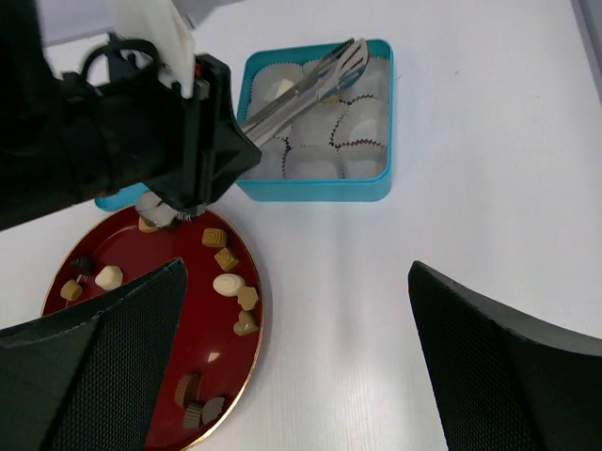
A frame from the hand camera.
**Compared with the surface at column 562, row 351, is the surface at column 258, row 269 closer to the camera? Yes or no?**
No

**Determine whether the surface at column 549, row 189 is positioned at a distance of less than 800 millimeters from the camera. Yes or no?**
Yes

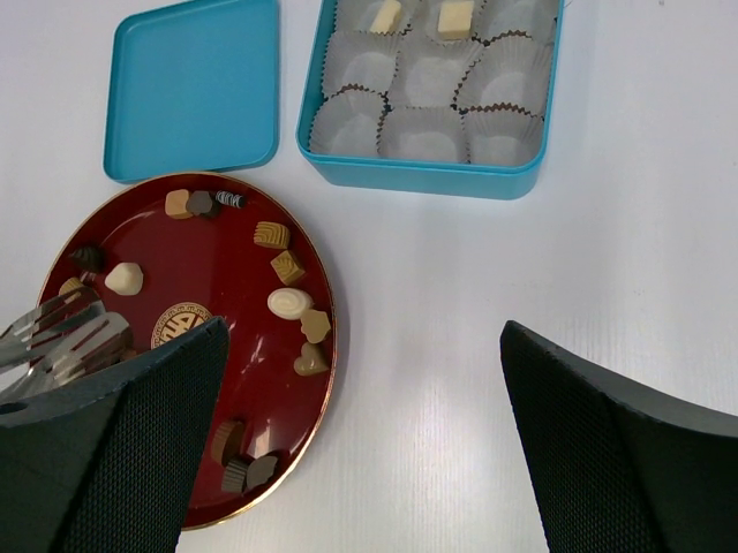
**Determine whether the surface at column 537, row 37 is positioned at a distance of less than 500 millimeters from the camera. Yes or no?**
Yes

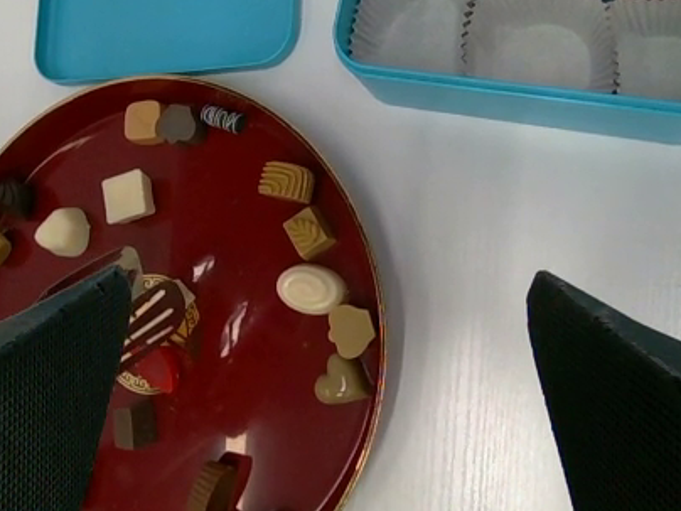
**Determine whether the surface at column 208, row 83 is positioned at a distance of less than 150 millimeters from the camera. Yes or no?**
No

